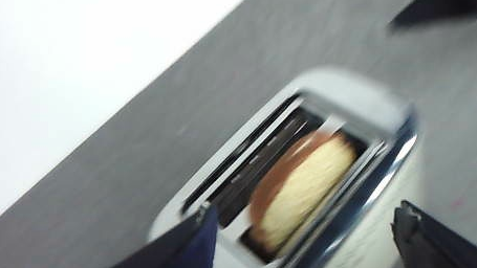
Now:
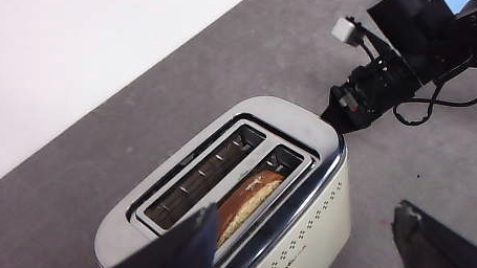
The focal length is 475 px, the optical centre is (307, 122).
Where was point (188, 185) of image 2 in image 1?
[242, 178]
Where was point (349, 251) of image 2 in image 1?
hidden
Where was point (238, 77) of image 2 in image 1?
[290, 45]
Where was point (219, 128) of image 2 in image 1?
[274, 110]
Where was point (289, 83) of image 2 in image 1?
[346, 48]
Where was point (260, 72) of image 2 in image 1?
[313, 38]
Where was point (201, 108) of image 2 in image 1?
[253, 81]
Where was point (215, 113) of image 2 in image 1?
[267, 86]
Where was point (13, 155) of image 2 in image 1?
[67, 140]
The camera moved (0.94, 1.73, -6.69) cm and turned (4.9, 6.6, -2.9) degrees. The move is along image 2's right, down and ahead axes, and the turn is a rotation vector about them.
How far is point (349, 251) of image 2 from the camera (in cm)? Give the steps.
Match in image 1: hidden, so can't triangulate
Depth by eye ≈ 60.2 cm
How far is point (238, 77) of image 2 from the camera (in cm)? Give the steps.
Match in image 1: (290, 45)
Lens distortion: small
Corrected for the turn = (290, 45) rotated by (-4.9, -6.6, 2.9) degrees = (238, 84)
Parallax in y = 84 - 77 = 7 px, too small to triangulate
Depth by eye ≈ 86.0 cm
